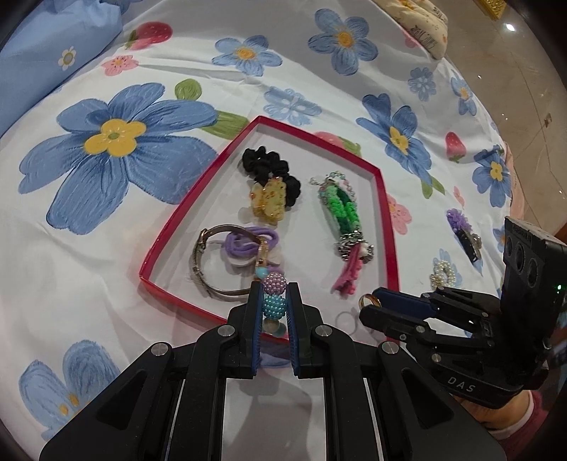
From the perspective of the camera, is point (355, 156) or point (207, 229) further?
point (355, 156)

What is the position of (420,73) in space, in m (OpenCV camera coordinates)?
(0.408, -0.442, 0.378)

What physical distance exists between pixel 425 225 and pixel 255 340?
37.5cm

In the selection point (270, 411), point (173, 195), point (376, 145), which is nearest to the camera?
point (270, 411)

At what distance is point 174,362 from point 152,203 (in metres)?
0.15

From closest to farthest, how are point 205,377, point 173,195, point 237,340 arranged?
1. point 205,377
2. point 237,340
3. point 173,195

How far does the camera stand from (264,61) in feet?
1.14

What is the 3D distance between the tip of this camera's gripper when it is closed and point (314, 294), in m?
0.07

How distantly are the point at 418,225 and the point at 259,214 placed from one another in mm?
278

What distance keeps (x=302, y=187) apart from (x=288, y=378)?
0.691ft

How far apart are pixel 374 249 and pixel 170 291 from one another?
222 mm

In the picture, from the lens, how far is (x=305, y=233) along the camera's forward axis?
225 mm

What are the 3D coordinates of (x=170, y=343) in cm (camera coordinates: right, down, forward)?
(-7.0, 7.5, 12.5)

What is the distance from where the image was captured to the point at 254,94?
0.34 m

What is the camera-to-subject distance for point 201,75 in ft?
1.01

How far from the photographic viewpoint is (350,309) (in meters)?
0.19

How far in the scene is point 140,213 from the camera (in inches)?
6.41

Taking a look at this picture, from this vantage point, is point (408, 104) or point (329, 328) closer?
point (329, 328)

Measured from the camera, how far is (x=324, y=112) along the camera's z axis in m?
0.37

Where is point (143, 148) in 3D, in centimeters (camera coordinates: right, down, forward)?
(-14.8, -9.6, 20.4)

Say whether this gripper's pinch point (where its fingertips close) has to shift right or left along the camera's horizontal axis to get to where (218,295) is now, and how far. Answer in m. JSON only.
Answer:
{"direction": "left", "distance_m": 0.042}

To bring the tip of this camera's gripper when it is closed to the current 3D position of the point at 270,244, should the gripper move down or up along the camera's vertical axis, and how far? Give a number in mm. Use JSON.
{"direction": "up", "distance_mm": 25}

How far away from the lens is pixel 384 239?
240 mm

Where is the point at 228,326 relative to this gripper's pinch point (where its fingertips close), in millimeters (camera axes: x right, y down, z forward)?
(-18, 2, -50)

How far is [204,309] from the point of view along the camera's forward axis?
0.490 feet

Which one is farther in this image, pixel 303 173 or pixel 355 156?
pixel 355 156

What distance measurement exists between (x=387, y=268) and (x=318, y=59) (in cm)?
45.3
